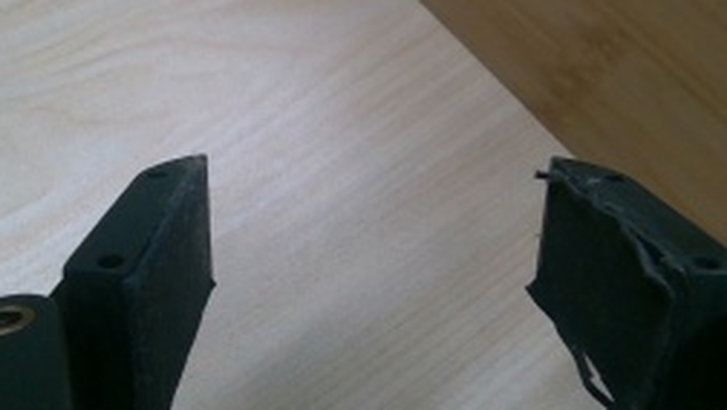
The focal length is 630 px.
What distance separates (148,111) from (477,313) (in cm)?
9.1

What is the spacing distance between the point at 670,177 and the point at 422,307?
0.060m

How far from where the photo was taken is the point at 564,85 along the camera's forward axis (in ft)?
0.492

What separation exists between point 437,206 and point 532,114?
3.9cm

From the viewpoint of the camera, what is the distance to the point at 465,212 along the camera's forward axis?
0.486 feet

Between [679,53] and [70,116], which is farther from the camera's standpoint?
[70,116]

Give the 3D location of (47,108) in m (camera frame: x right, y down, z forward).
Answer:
(-0.077, -0.024, 0.148)

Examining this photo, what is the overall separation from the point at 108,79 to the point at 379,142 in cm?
7.1

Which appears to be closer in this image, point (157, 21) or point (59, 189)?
point (59, 189)

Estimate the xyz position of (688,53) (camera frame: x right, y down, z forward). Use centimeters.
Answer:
(6.1, -2.9, 12.0)

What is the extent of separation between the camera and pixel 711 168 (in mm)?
129

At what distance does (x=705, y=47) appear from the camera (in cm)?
11.7

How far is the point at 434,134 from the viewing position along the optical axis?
157 mm

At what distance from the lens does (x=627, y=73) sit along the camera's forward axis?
0.439 feet

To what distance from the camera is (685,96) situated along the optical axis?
125mm

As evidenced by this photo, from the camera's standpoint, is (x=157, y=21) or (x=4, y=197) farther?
(x=157, y=21)

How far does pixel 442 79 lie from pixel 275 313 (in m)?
0.077

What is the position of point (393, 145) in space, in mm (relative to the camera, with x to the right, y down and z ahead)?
(7, -15, 154)

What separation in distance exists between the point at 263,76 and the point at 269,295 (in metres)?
0.059

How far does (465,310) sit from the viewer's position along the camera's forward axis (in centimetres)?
13.7

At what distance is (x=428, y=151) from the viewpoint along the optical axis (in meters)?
0.155
